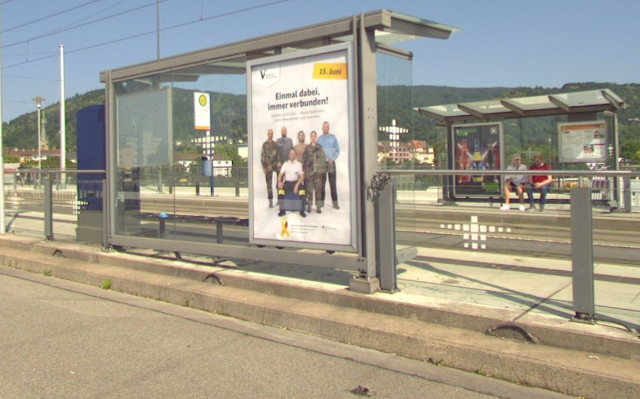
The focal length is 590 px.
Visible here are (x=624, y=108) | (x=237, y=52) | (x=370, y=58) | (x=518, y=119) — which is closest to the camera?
(x=370, y=58)

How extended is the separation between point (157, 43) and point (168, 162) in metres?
28.5

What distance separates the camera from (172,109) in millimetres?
6707

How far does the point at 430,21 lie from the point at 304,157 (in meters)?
1.85

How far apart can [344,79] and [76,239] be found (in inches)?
220

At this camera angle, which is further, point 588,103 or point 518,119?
point 518,119

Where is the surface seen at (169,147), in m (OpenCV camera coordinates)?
(-1.76, -0.58, 6.72)

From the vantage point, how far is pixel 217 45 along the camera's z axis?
6.16 metres

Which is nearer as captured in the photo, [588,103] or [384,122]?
[384,122]

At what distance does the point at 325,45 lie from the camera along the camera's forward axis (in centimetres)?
539

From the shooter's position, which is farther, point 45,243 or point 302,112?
point 45,243

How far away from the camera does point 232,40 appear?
5.82 metres

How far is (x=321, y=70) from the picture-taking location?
5.37m

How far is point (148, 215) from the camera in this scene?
733 centimetres

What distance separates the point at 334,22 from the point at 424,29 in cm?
103

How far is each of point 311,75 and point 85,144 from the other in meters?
4.10

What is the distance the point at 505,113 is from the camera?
15.2 m

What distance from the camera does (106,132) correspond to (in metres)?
7.77

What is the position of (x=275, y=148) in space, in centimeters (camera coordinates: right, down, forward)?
(-44, -49, 576)

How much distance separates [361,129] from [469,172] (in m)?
0.97

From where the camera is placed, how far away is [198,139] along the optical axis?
6.38m

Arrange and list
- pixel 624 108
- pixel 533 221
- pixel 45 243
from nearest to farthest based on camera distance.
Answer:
pixel 45 243 → pixel 533 221 → pixel 624 108

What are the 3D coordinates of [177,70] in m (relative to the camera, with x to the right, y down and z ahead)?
(-1.65, -1.45, 6.60)
